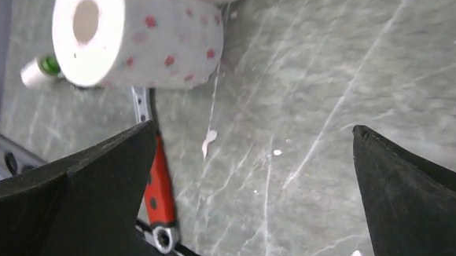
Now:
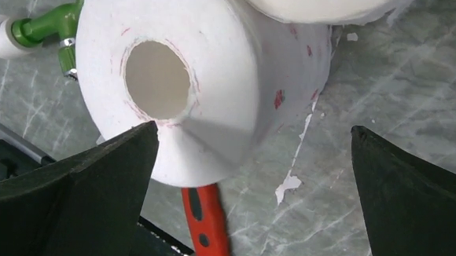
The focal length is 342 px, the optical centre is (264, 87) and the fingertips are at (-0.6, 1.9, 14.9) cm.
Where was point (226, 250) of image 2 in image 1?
[171, 211]
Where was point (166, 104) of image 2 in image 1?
[89, 31]
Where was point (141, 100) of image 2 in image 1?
[78, 34]
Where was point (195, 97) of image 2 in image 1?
[100, 20]
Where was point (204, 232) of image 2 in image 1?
[153, 195]
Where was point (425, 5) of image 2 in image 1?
out of view
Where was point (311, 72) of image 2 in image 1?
[195, 29]
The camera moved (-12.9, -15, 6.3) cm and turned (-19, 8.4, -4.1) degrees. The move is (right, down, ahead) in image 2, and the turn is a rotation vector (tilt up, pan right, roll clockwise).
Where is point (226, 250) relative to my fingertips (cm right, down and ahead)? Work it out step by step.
Same point in image 1: (171, 211)
Lens distortion: small
With the camera's turn undone = (171, 211) rotated by (19, -8.4, 4.1) degrees = (117, 87)
Disparity in y = 87 - 250 = -163 px
Pixels from centre = 87 - 87 = 0 px
Depth = (focal length * move down - pixels from centre * move ahead) / disparity = (342 * (-15) - 0 * 6.3) / (-163) = (-5130 - 0) / (-163) = -5130 / (-163) = 31.5 cm
Right of the camera = (x - centre x) * depth / focal length = (226 - 264) * 31.5 / 342 = -3.5 cm
Down from the camera = (y - centre y) * depth / focal length = (250 - 87) * 31.5 / 342 = 15.0 cm
Offset = (right, down, depth) - fingertips = (-3.5, 15.0, 31.5) - (-0.6, 1.9, 14.9) = (-2.9, 13.1, 16.6) cm
If I closed now, would that point be between the fingertips? no
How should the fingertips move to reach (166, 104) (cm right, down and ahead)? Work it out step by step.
Same point in image 1: (89, 31)
Lens distortion: small
With the camera's turn undone = (89, 31) rotated by (19, -8.4, 4.1) degrees = (0, -129)
Disparity in y = -129 - 104 = -233 px
Pixels from centre = -129 - 87 = -216 px
Depth = (focal length * move down - pixels from centre * move ahead) / disparity = (342 * (-15) - (-216) * 6.3) / (-233) = (-5130 - (-1360.8)) / (-233) = -3769.2 / (-233) = 16.2 cm
Right of the camera = (x - centre x) * depth / focal length = (166 - 264) * 16.2 / 342 = -4.6 cm
Down from the camera = (y - centre y) * depth / focal length = (104 - 87) * 16.2 / 342 = 0.8 cm
Offset = (right, down, depth) - fingertips = (-4.6, 0.8, 16.2) - (-0.6, 1.9, 14.9) = (-4.0, -1.1, 1.3) cm
If I closed now, would that point be between the fingertips? no
